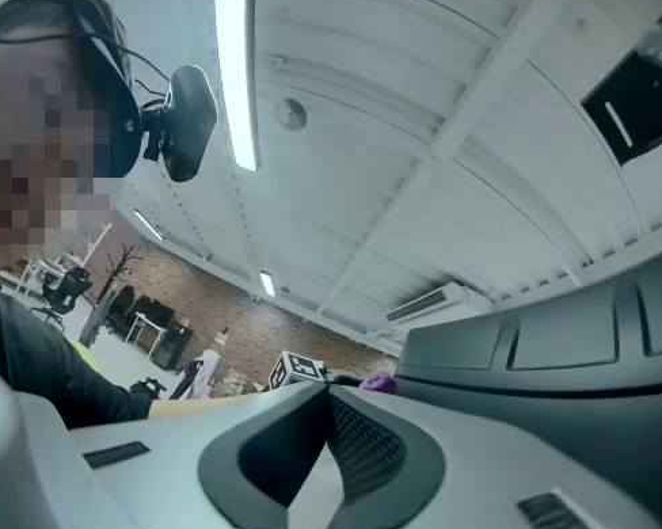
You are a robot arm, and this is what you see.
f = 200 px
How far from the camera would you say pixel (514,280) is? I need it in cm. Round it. Its depth is about 166 centimetres.
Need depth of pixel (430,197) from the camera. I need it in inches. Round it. 57 inches, roughly.
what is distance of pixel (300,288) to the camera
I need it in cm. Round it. It's 404 centimetres away.
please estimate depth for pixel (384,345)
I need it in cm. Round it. Approximately 414 centimetres.
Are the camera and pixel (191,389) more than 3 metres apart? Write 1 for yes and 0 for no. 0
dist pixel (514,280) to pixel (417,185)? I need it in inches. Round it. 59 inches
